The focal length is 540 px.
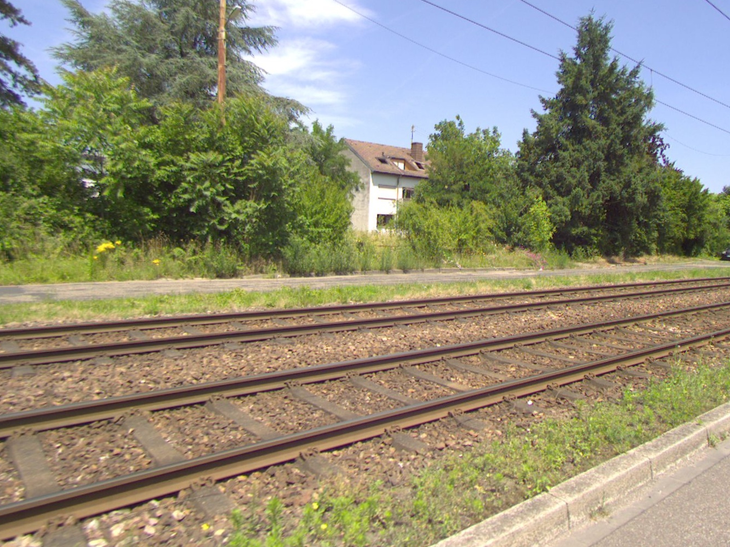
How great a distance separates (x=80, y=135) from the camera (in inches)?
590

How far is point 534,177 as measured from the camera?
3343 centimetres

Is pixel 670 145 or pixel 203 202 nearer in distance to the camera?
pixel 203 202

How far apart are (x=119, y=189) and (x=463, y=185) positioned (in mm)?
32656

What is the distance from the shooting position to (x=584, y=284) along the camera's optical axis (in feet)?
53.9

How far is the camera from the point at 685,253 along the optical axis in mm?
46319

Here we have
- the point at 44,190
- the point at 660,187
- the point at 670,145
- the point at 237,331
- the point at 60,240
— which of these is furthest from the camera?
the point at 670,145

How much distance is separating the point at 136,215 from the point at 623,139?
2989 cm

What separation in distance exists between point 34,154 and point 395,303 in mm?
11975

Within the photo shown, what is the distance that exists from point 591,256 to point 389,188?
25.3 meters

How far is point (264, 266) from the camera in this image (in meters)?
17.5

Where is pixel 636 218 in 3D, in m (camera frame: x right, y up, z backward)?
(18.32, 3.55, -35.79)

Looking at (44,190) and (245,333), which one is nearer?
(245,333)

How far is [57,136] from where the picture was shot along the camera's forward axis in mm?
14970

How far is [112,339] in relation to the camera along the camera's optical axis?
7.32 meters

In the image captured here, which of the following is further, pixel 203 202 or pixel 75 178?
pixel 75 178

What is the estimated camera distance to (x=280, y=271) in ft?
58.5

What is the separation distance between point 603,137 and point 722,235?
21.5 m

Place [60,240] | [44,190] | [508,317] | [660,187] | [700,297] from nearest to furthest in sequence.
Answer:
[508,317], [700,297], [60,240], [44,190], [660,187]

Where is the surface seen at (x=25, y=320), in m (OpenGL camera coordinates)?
(-4.75, -0.63, -7.91)

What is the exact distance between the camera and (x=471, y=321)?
9.22 m

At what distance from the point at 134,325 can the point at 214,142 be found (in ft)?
32.6

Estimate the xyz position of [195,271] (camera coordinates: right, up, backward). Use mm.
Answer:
(-4958, 72, -16247)
